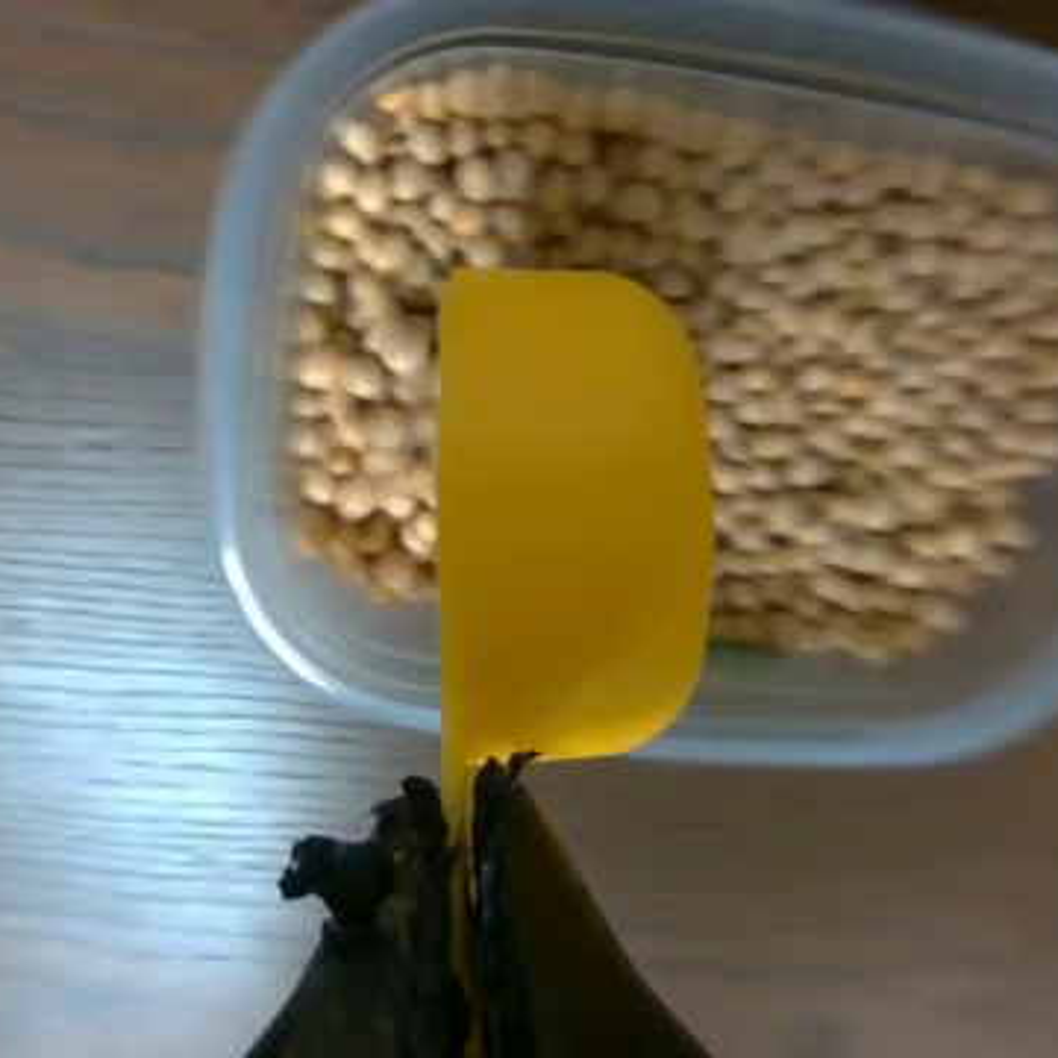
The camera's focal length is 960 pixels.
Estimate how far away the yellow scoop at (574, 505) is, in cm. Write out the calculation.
Real size ≈ 5.9 cm
Endpoints: (570, 275), (580, 757)
Size in the image = sqrt((580 - 570)^2 + (757 - 275)^2) = 482 px
Distance = focal length * real size / size in the image = 960 * 5.9 / 482 = 11.8 cm
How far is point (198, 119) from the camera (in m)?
0.193
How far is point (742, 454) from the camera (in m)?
0.179
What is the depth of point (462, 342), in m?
0.113
